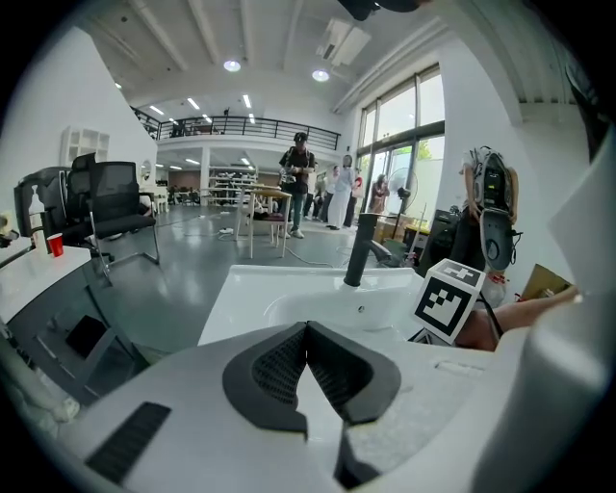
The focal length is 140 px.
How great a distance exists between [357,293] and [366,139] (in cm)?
558.8

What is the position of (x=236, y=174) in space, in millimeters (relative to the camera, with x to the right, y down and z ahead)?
(-2785, -2845, 4999)

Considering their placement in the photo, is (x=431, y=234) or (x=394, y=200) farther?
(x=394, y=200)

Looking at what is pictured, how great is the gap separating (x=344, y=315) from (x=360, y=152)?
5377mm

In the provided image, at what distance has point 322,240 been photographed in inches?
99.10

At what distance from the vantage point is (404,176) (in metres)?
2.740

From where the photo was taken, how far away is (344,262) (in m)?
1.728

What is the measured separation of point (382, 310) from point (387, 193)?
3.511 m

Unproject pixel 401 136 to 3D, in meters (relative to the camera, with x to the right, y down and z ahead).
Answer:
(2.187, -2.600, 2.547)

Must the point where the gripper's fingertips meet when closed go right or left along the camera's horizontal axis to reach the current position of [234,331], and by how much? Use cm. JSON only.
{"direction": "left", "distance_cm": 12.6}

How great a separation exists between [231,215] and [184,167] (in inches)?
172.89

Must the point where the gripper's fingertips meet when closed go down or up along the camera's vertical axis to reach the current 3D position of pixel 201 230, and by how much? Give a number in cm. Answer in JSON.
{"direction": "up", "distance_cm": 34.0}

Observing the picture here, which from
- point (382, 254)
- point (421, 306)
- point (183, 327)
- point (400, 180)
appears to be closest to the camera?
point (421, 306)

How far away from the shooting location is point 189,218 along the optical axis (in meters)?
2.841

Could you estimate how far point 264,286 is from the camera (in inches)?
12.33

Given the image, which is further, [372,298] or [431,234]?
[431,234]

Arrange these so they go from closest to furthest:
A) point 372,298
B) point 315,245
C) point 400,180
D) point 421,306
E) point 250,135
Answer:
point 421,306, point 372,298, point 315,245, point 400,180, point 250,135

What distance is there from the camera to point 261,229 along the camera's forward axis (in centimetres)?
262.2

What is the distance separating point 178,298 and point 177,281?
216 mm

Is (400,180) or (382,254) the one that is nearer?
(382,254)

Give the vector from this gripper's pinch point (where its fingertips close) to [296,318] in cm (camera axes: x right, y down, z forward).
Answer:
(-3.2, 10.3, 19.3)

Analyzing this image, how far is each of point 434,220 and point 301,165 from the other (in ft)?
5.950

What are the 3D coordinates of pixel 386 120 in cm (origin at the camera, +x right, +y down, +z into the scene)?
(222.7, -360.3, 304.8)

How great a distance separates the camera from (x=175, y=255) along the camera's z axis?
4.149ft

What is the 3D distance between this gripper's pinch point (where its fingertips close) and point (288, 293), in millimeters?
208

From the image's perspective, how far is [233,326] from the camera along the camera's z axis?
0.208 meters

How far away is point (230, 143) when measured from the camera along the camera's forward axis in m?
4.241
